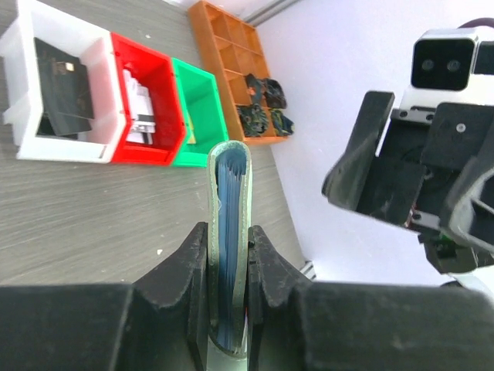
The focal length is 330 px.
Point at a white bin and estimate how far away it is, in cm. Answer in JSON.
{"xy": [76, 36], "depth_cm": 45.0}
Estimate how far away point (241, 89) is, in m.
0.840
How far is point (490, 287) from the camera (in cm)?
39.1
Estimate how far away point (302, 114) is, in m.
0.950
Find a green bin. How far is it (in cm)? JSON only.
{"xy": [196, 81], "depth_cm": 64.8}
